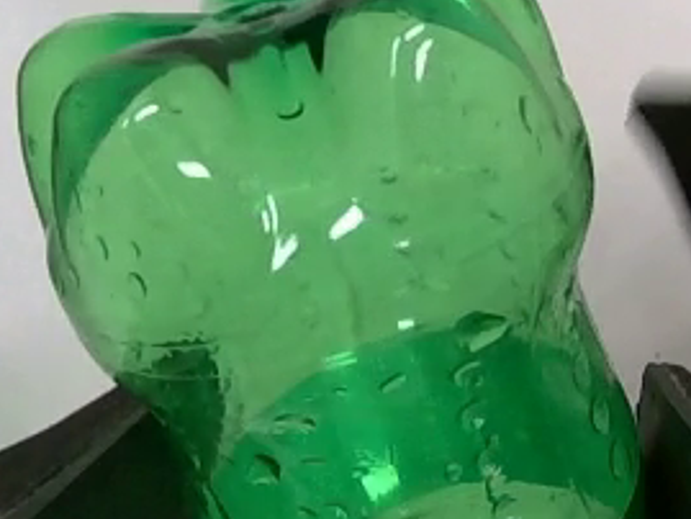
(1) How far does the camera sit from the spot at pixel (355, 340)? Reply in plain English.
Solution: The depth is 0.103 meters.
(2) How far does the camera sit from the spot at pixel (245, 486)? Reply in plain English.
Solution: The depth is 0.108 meters.
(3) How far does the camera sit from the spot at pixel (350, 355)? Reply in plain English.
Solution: The depth is 0.103 meters.
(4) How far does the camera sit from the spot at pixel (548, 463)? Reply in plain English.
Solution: The depth is 0.105 meters.
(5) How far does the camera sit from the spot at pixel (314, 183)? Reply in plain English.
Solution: The depth is 0.102 meters.
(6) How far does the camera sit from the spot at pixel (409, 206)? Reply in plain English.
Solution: The depth is 0.103 meters.
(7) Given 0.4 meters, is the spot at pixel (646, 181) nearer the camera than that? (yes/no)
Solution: no
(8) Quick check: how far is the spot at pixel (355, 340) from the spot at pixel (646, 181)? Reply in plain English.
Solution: It comes to 0.474 meters.
